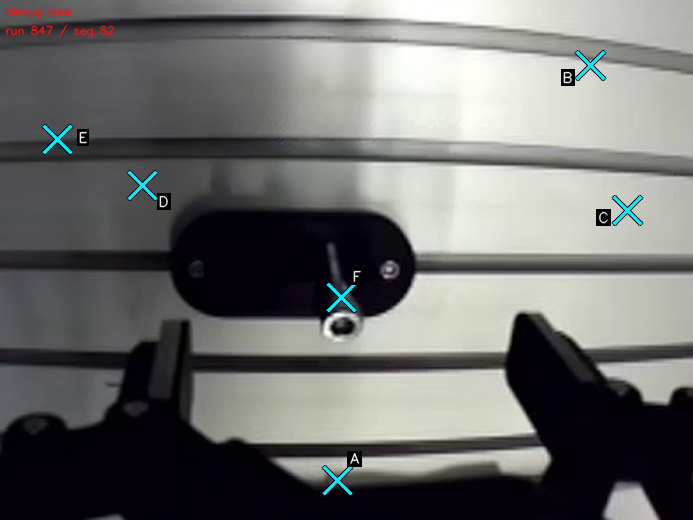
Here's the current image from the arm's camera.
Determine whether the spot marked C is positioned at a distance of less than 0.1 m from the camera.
No.
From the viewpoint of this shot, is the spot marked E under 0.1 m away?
No.
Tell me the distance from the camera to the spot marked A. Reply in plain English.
Looks like 0.338 m.
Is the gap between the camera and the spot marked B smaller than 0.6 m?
Yes.
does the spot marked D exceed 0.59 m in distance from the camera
No.
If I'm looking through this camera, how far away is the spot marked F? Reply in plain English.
Estimated at 0.252 m.
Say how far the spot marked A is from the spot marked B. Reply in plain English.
Approximately 0.237 m.
